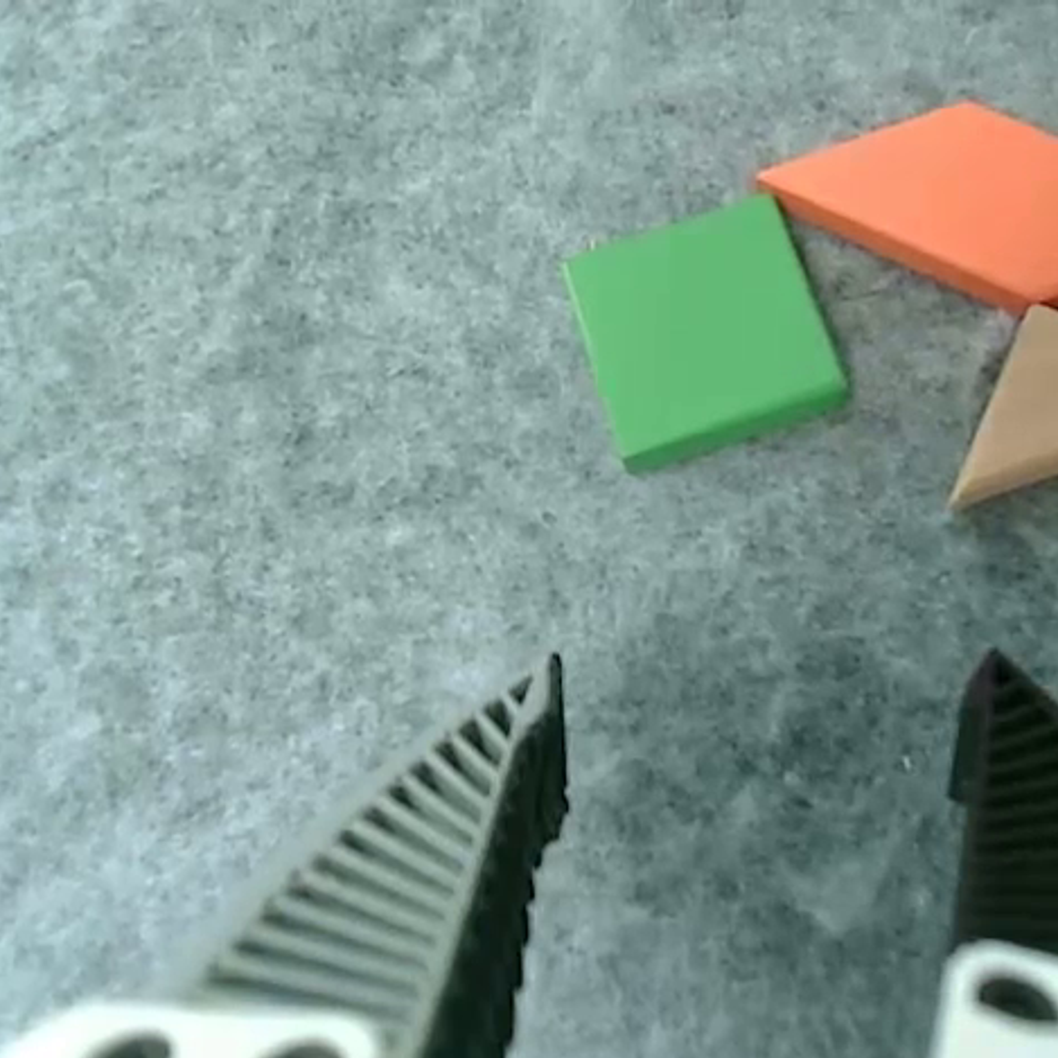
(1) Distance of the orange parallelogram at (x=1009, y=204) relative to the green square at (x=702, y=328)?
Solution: 1.9 inches
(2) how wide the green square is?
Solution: 1.3 inches
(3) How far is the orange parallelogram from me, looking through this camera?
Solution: 5.8 inches
